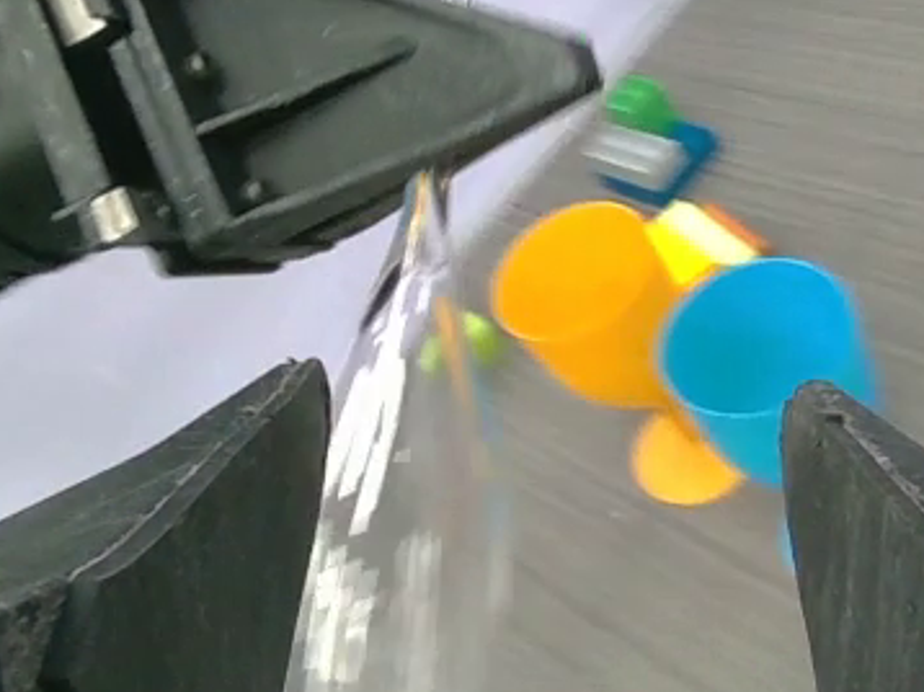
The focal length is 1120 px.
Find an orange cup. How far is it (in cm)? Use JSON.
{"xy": [584, 290], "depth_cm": 59.2}
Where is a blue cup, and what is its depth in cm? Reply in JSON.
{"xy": [760, 339], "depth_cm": 51.2}
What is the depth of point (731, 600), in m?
0.572
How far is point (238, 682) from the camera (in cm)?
11.3
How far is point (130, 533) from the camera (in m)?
0.090
